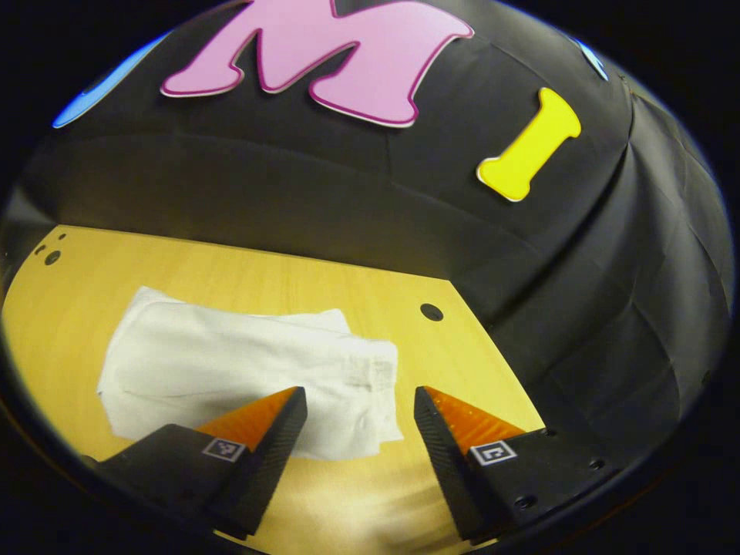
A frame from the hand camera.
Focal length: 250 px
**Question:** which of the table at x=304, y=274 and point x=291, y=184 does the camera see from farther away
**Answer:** The table at x=304, y=274

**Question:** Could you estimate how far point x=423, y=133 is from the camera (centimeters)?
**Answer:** Approximately 28.0 centimeters

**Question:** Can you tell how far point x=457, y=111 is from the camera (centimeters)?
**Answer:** Approximately 25.4 centimeters

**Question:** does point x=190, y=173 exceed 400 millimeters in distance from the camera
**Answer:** Nope

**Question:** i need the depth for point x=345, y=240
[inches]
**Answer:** Approximately 16.7 inches

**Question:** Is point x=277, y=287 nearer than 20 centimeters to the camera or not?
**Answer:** Nope

